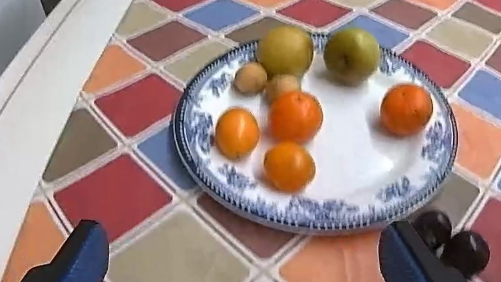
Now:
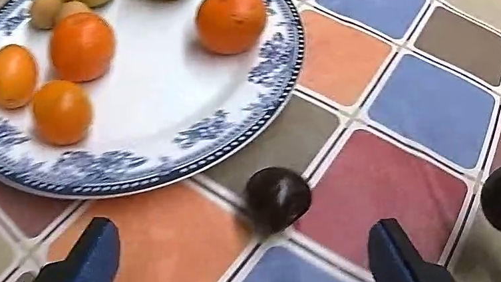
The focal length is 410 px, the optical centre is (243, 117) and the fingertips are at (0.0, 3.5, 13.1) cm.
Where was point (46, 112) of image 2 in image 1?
[280, 166]
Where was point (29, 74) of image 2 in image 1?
[255, 134]
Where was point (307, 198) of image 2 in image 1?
[487, 251]
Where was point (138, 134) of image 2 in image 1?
[345, 188]
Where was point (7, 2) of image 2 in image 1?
[207, 65]
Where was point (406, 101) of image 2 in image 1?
out of view
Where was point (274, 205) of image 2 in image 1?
[470, 253]
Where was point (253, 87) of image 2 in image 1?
[425, 162]
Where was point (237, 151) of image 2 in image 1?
[420, 207]
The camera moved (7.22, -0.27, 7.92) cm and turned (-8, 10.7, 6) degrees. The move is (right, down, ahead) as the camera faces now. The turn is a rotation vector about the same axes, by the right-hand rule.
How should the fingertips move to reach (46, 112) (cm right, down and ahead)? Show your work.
Same point in image 1: (280, 166)
Lens distortion: too large to triangulate
Depth ≈ 18.1 cm
Right of the camera ≈ -9.5 cm
Down from the camera ≈ -0.3 cm
Offset = (right, down, depth) − fingertips = (-9.5, -0.3, 18.1) − (0.0, 3.5, 13.1) = (-9.5, -3.8, 5.0) cm
Between the fingers? no
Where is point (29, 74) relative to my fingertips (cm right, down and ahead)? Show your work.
Same point in image 1: (255, 134)
Lens distortion: too large to triangulate
Depth ≈ 20.4 cm
Right of the camera ≈ -11.9 cm
Down from the camera ≈ -2.4 cm
Offset = (right, down, depth) − fingertips = (-11.9, -2.4, 20.4) − (0.0, 3.5, 13.1) = (-11.9, -5.9, 7.3) cm
Between the fingers? no
